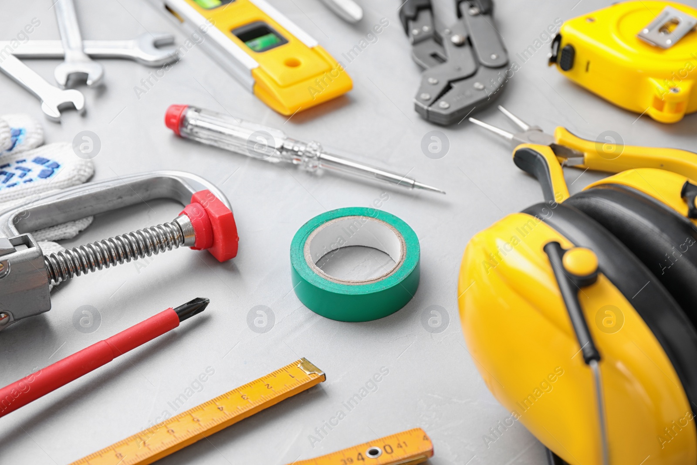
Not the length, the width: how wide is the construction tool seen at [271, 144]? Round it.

approximately 2 centimetres

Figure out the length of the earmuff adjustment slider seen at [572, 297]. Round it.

approximately 5 centimetres

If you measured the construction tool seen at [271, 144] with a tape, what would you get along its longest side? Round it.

approximately 17 centimetres

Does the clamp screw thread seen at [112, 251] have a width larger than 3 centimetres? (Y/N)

N

